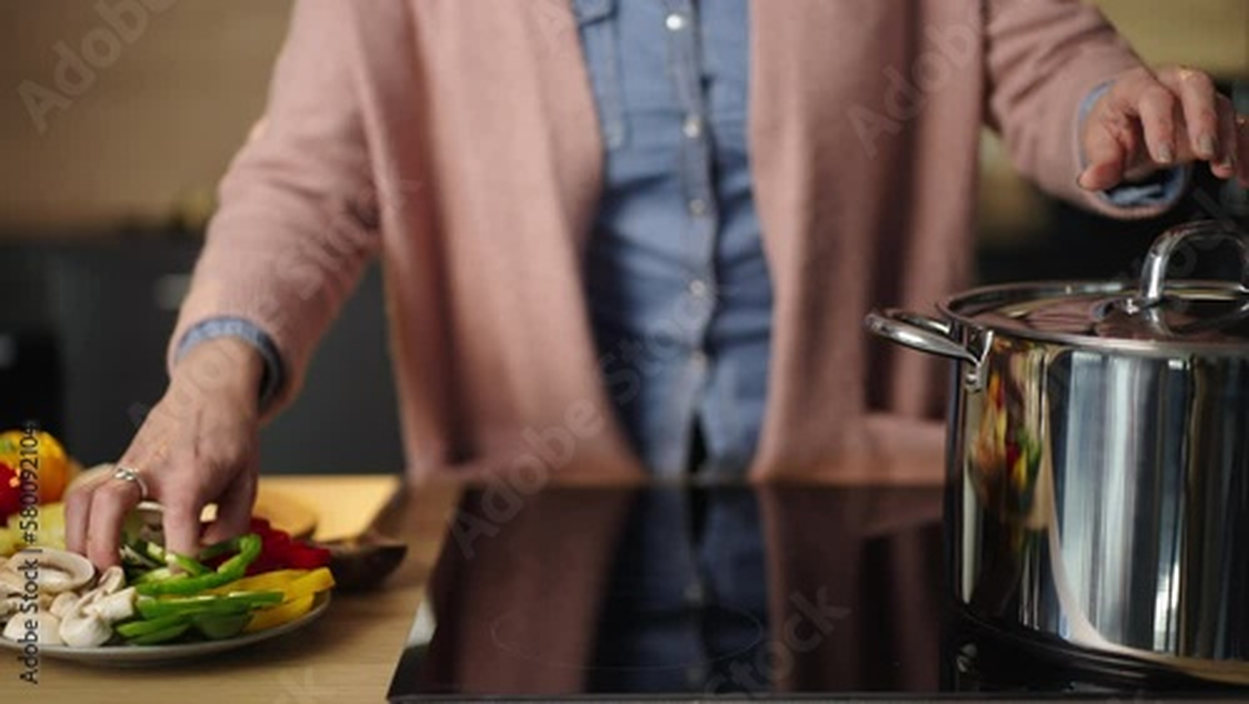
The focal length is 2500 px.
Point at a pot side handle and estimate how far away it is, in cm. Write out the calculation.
Location: (918, 333)
Edge pixels: (868, 315), (980, 360)
Apparent size = sqrt((980 - 868)^2 + (360 - 315)^2) = 121 px
Actual size: about 6.8 cm
Distance = focal length * actual size / apparent size = 2500 * 6.8 / 121 = 140.5 cm
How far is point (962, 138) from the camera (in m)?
1.956
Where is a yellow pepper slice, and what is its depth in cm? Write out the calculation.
Location: (283, 582)
Edge pixels: (208, 592), (333, 577)
Apparent size = sqrt((333 - 208)^2 + (592 - 577)^2) = 126 px
Actual size: about 7.2 cm
Distance = focal length * actual size / apparent size = 2500 * 7.2 / 126 = 142.9 cm
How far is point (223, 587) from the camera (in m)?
1.402
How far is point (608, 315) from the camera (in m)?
1.959
